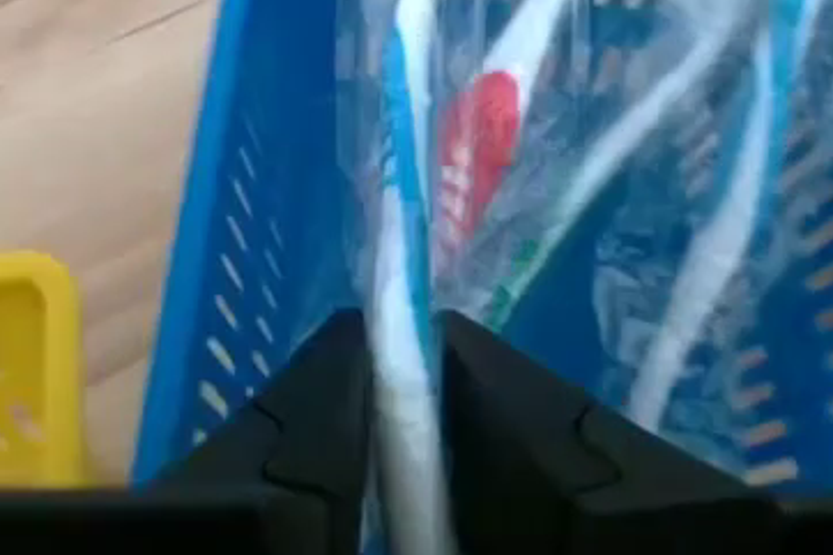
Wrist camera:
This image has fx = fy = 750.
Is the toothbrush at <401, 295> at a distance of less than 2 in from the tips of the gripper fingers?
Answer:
yes
